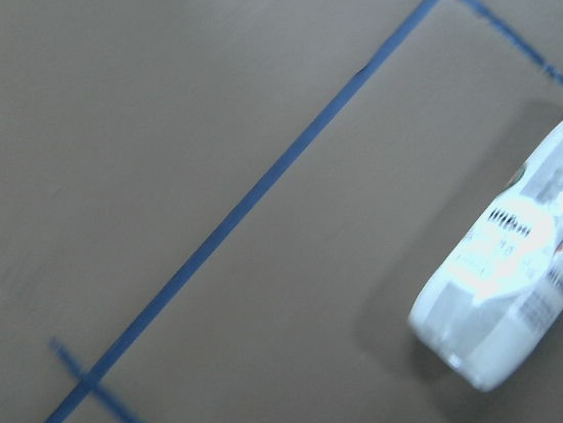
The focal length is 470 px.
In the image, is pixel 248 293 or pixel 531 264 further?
pixel 248 293

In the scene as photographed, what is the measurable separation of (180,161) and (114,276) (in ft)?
0.321

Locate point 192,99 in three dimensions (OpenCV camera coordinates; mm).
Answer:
(-68, -86, 369)

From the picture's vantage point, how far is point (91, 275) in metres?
0.352

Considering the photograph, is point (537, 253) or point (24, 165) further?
point (24, 165)

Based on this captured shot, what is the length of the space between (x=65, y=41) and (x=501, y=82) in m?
0.346

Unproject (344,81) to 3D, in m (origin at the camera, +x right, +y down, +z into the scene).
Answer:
(0.050, -0.103, 0.375)

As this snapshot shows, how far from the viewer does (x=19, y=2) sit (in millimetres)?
372

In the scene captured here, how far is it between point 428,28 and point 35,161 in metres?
0.324

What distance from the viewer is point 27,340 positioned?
0.346m

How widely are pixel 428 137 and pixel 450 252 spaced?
0.092 metres

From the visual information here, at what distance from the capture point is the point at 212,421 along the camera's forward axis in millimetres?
344

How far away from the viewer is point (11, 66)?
0.367m

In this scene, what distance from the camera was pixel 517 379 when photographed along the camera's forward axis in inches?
13.91

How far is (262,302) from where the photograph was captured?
0.354m

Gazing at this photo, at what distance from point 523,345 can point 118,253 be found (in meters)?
0.284

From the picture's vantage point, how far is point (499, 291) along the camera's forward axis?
0.968ft

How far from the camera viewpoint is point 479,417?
350 millimetres

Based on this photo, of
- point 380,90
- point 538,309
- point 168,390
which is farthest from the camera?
point 380,90

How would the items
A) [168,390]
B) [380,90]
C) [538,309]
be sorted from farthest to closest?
[380,90] > [168,390] > [538,309]

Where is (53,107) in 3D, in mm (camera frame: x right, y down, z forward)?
(-173, -79, 365)

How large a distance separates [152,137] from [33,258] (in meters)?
0.123

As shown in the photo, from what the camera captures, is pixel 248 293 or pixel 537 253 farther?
pixel 248 293
